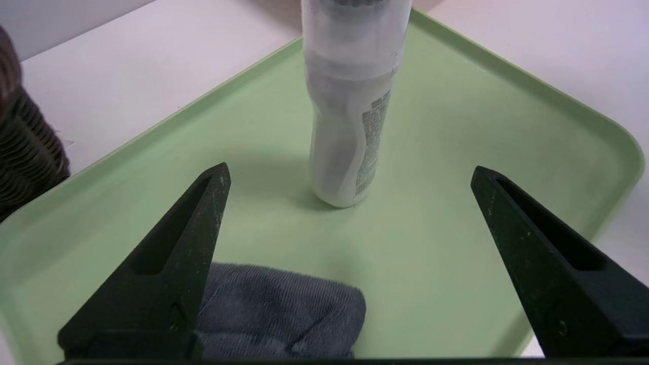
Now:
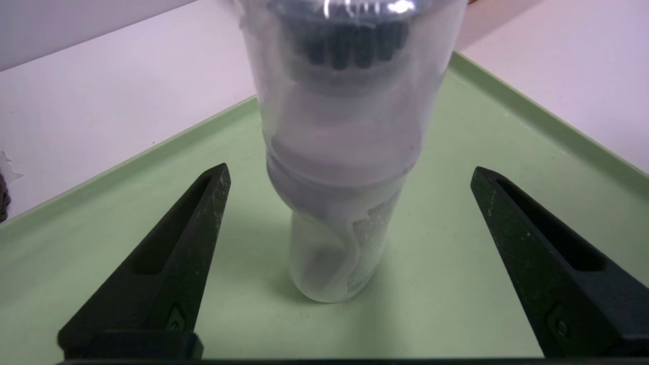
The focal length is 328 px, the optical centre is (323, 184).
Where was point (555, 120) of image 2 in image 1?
[504, 62]
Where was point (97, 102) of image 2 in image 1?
[122, 77]
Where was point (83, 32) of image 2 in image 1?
[97, 18]
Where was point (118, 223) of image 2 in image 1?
[165, 168]
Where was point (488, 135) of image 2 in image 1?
[452, 79]
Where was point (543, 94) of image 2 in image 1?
[496, 44]
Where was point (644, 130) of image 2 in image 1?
[573, 67]
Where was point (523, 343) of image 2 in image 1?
[483, 223]
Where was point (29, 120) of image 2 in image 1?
[66, 97]
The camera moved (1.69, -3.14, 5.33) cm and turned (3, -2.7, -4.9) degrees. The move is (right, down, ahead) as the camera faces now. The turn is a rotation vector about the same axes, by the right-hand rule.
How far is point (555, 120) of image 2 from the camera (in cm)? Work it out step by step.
Match in image 1: (504, 62)
Lens distortion: small
With the camera's turn undone = (504, 62) rotated by (-3, 2.7, 4.9) degrees = (531, 95)
Shift in y = 95 - 120 = -25 px
Pixels from centre = 95 - 184 = -89 px
Depth = (focal length · move down - pixels from centre · move ahead) / shift = (328 · (-3.14) - (-89) · 5.33) / (-25) = (-1029.92 - (-474.37)) / (-25) = -555.55 / (-25) = 22.2 cm
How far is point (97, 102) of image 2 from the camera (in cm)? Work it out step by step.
Match in image 1: (122, 77)
Lens distortion: small
With the camera's turn undone = (122, 77) rotated by (-3, 2.7, 4.9) degrees = (154, 83)
Shift in x = 154 - 97 = 57 px
Pixels from centre = 154 - 323 = -169 px
Depth = (focal length · move right - pixels from centre · move ahead) / shift = (328 · 1.69 - (-169) · 5.33) / 57 = (554.32 - (-900.77)) / 57 = 1455.09 / 57 = 25.5 cm
